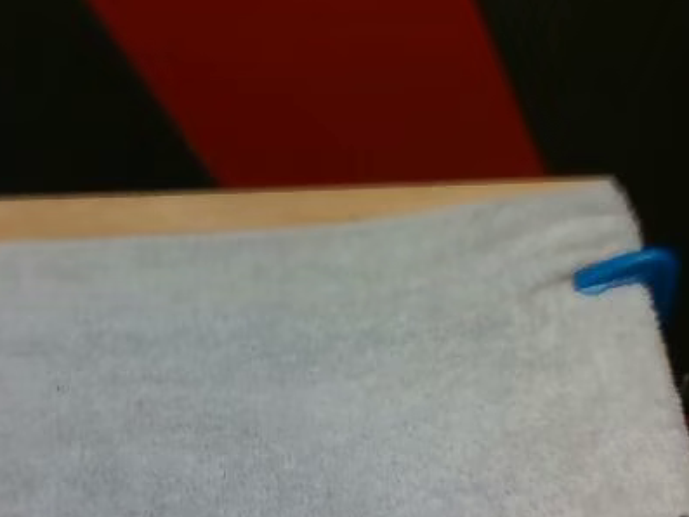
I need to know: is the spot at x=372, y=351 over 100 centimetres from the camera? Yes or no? No
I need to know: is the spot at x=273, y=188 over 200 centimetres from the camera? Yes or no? No
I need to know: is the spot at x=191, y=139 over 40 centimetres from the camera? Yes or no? Yes
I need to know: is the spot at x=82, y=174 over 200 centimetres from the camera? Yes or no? No
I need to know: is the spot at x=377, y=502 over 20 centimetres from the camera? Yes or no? Yes
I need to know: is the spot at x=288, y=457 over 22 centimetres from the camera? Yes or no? Yes
